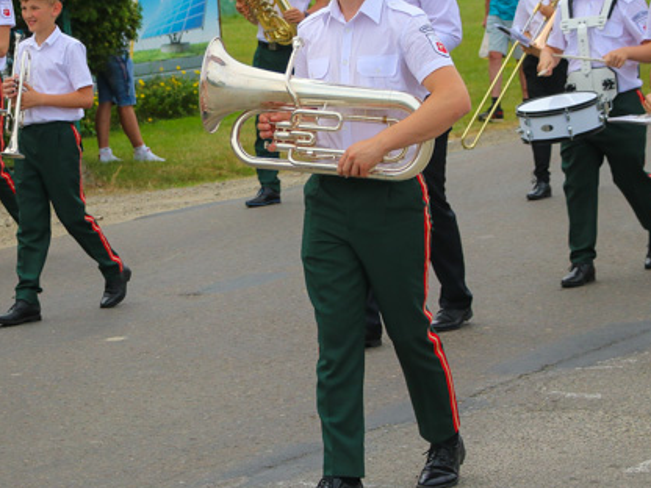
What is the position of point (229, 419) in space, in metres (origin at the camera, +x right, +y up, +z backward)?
(-0.43, -0.79, -6.41)

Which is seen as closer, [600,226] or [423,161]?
[423,161]

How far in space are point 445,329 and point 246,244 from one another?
2.94 m

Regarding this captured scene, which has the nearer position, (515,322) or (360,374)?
(360,374)

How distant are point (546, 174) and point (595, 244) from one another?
2.73 metres

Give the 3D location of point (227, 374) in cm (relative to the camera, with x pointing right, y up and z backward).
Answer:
(-49, -66, -717)

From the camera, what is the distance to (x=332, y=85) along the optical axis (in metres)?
5.12

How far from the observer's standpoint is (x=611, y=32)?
29.5 feet

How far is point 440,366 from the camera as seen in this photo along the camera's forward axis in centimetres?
524

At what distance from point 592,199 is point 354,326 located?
13.7 feet

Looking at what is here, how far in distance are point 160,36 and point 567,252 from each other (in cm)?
1221

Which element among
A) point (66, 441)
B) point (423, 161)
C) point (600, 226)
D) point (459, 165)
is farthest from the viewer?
point (459, 165)

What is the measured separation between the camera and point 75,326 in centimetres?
838

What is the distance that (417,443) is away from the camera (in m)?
5.93

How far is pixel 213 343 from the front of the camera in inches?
307

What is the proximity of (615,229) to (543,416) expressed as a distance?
4569 millimetres

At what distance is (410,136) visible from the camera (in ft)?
16.0

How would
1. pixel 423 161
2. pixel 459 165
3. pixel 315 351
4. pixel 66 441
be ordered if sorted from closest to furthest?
pixel 423 161 < pixel 66 441 < pixel 315 351 < pixel 459 165

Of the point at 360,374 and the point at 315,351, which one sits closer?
the point at 360,374

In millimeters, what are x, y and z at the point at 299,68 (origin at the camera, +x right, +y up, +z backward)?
(-98, 667, -5383)

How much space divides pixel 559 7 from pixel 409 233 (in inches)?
180

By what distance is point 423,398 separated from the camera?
5250 mm

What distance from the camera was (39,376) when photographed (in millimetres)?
7321
